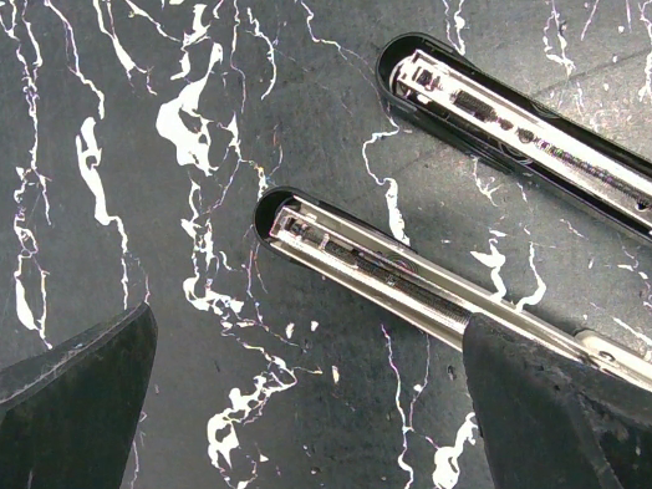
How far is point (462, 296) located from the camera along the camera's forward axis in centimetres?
22.4

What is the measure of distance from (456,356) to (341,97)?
0.398 ft

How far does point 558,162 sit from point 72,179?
22.0 centimetres

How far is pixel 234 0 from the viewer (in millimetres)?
239

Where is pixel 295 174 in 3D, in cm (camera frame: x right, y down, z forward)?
(-1.4, -3.1, 24.0)

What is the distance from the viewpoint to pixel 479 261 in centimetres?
22.6

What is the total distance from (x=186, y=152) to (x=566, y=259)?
6.79 inches

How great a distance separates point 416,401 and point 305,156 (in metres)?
0.118

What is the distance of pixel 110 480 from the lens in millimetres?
116

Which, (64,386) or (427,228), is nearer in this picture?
(64,386)

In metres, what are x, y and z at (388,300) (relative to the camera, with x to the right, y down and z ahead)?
(0.026, 0.023, 0.222)

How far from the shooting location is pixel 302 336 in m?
0.245

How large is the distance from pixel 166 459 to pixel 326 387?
3.71 inches

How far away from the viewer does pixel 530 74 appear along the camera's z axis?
0.216 meters

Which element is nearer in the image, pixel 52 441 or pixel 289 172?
pixel 52 441

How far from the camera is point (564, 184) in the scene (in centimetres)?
19.4

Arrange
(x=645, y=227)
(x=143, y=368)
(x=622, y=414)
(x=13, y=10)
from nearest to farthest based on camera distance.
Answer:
(x=622, y=414) < (x=143, y=368) < (x=645, y=227) < (x=13, y=10)

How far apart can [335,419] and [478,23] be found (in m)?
0.181

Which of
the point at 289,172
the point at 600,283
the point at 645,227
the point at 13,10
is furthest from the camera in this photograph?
the point at 13,10

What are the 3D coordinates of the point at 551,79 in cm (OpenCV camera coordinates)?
(8.9, -6.5, 21.4)

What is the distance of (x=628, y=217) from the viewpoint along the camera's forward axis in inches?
7.51

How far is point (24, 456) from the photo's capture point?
0.268 ft

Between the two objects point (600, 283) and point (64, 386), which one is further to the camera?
point (600, 283)
